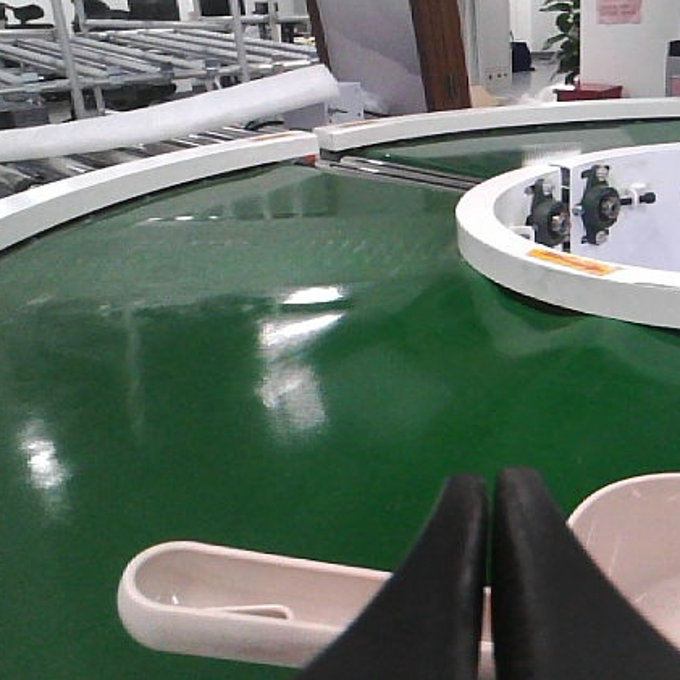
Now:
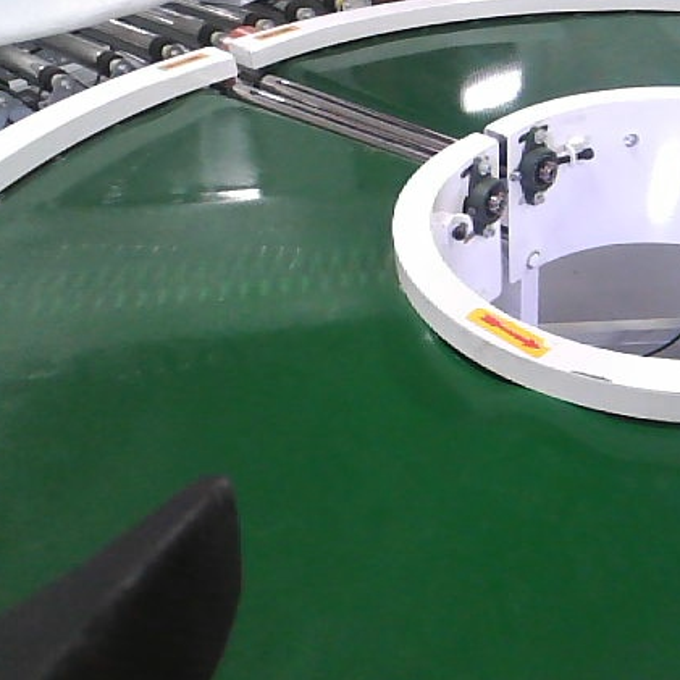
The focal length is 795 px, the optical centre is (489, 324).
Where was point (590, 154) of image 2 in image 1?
[652, 197]
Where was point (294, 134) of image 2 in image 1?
[368, 184]
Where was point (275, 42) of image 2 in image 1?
[355, 130]
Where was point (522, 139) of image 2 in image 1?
[584, 175]
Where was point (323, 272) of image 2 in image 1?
[387, 253]
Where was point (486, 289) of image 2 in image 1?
hidden
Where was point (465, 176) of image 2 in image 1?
[528, 194]
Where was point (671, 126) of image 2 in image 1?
out of view
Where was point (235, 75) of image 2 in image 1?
[316, 152]
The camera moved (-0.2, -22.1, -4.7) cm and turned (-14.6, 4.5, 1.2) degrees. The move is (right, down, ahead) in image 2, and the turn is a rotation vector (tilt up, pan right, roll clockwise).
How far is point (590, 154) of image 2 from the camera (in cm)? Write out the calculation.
Same point in image 1: (652, 197)
Lens distortion: small
With the camera's turn undone = (652, 197) rotated by (14.6, -4.5, -1.2) degrees = (593, -24)
Disparity in y = -24 - 154 = -178 px
Pixels from centre = -24 - 324 = -348 px
Depth = (focal length * move down - pixels from centre * move ahead) / disparity = (795 * (-22.1) - (-348) * (-4.7)) / (-178) = (-17569.5 - 1635.6) / (-178) = -19205.1 / (-178) = 107.9 cm
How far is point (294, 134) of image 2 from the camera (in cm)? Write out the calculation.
Same point in image 1: (368, 184)
Lens distortion: small
With the camera's turn undone = (368, 184) rotated by (14.6, -4.5, -1.2) degrees = (284, -41)
Disparity in y = -41 - 134 = -175 px
Pixels from centre = -41 - 324 = -365 px
Depth = (focal length * move down - pixels from centre * move ahead) / disparity = (795 * (-22.1) - (-365) * (-4.7)) / (-175) = (-17569.5 - 1715.5) / (-175) = -19285 / (-175) = 110.2 cm
